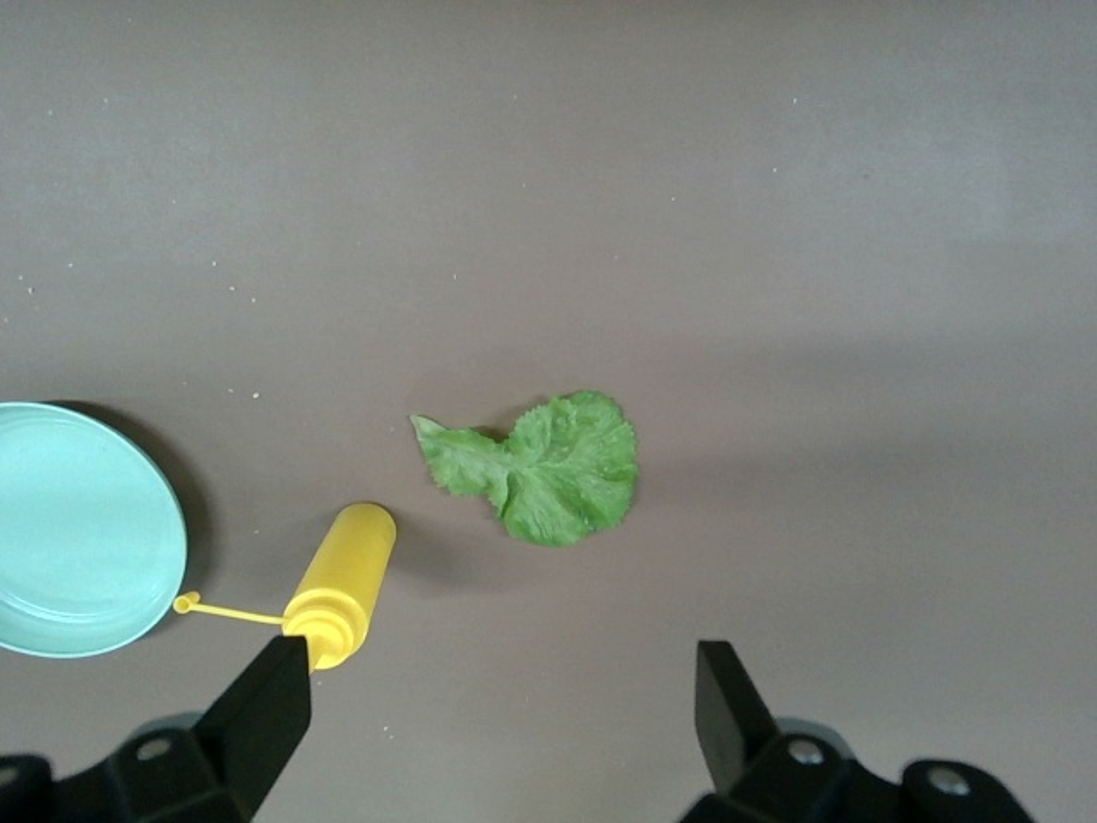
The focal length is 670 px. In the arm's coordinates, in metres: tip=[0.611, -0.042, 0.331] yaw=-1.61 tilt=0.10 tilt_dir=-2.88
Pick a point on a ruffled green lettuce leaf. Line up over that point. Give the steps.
Ruffled green lettuce leaf: pixel (540, 468)
Spot straight below the gripper: (519, 400)
Error right in the image ≈ 0.014 m
Error up in the image ≈ -0.049 m
Image right, in the arm's axes = (cos(yaw), sin(yaw)) = (cos(-1.61), sin(-1.61)) = (-0.039, -0.999)
Image up, in the arm's axes = (-sin(yaw), cos(yaw)) = (0.999, -0.039)
Move = error right * image right + error up * image up = 0.014 * (-0.039, -0.999) + (-0.049) * (0.999, -0.039) = (-0.049, -0.012) m
Goal = tip + move = (0.611, -0.042) + (-0.049, -0.012) = (0.562, -0.054) m
Distance to move = sqrt((-0.049)^2 + (-0.012)^2) = 0.050 m
Lined up before the move (within 0.02 m)? 0.050 >= 0.02, so no
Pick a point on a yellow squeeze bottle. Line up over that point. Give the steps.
Yellow squeeze bottle: pixel (340, 588)
Spot straight below the gripper: (519, 400)
Error right in the image ≈ -0.106 m
Error up in the image ≈ -0.086 m
Image right, in the arm's axes = (cos(yaw), sin(yaw)) = (cos(-1.61), sin(-1.61)) = (-0.039, -0.999)
Image up, in the arm's axes = (-sin(yaw), cos(yaw)) = (0.999, -0.039)
Move = error right * image right + error up * image up = -0.106 * (-0.039, -0.999) + (-0.086) * (0.999, -0.039) = (-0.082, 0.109) m
Goal = tip + move = (0.611, -0.042) + (-0.082, 0.109) = (0.529, 0.067) m
Distance to move = sqrt((-0.082)^2 + 0.109^2) = 0.136 m
Lined up before the move (within 0.02 m)? 0.136 >= 0.02, so no
